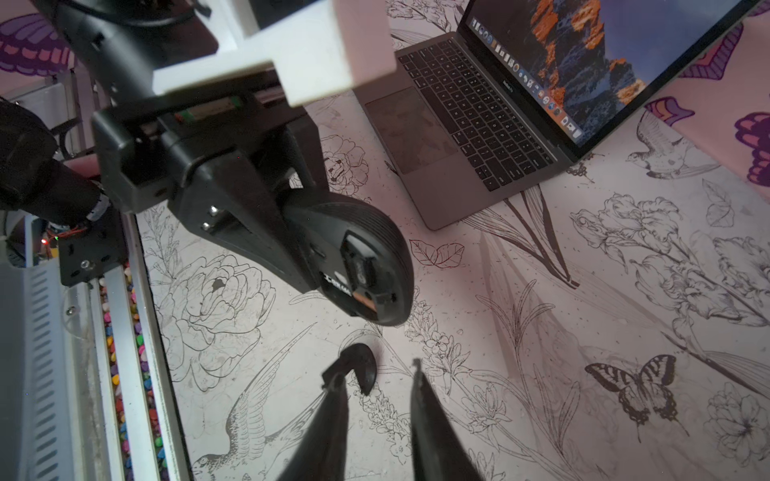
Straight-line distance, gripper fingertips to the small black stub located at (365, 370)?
7.8 inches
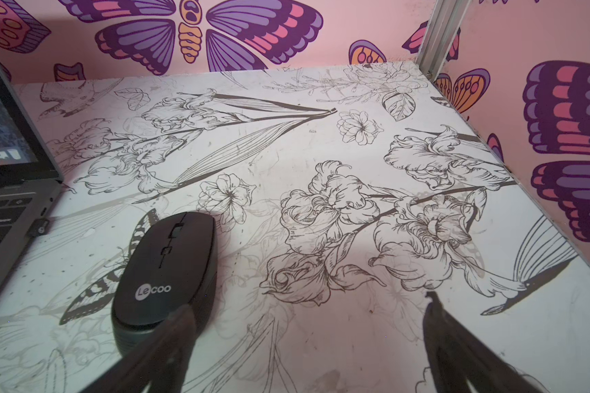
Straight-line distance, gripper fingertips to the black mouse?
4.4 inches
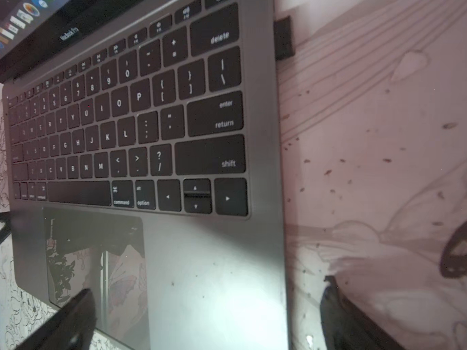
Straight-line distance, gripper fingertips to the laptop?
1.1 inches
